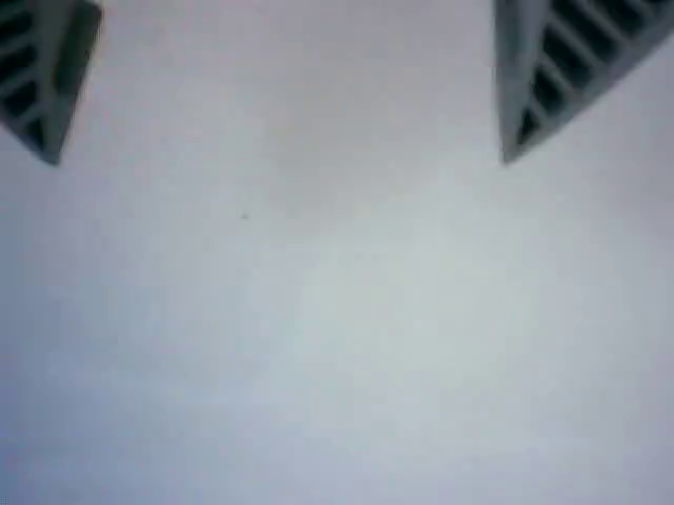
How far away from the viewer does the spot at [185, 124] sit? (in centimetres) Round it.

The spot at [185, 124] sits about 20 cm away.

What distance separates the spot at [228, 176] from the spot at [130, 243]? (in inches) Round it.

Around 2 in.

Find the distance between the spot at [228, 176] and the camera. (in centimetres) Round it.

Close to 19 cm.

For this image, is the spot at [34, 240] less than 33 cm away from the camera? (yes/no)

Yes

